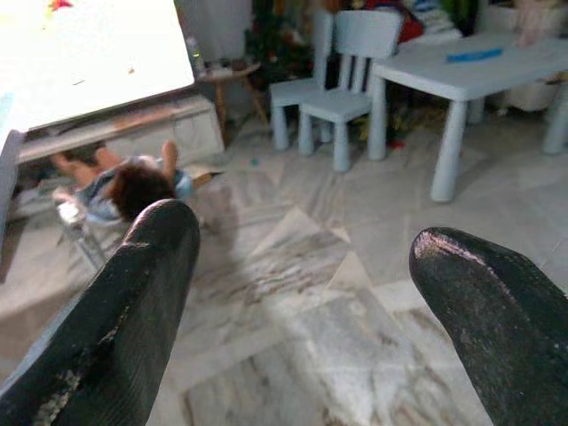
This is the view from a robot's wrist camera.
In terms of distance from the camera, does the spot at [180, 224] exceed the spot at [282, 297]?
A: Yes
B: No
B
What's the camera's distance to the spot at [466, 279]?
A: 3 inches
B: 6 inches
A
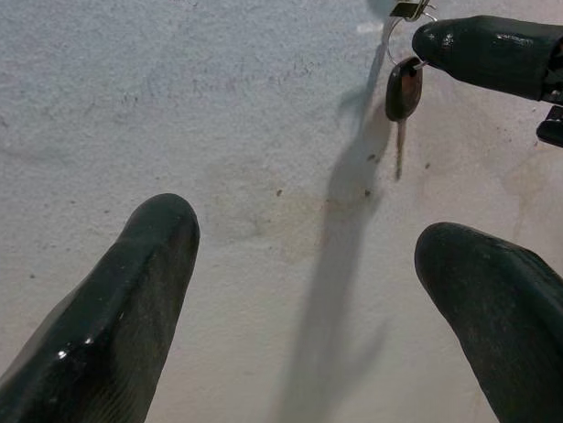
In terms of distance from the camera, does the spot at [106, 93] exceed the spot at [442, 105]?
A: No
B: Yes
A
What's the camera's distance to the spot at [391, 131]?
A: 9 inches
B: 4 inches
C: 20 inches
A
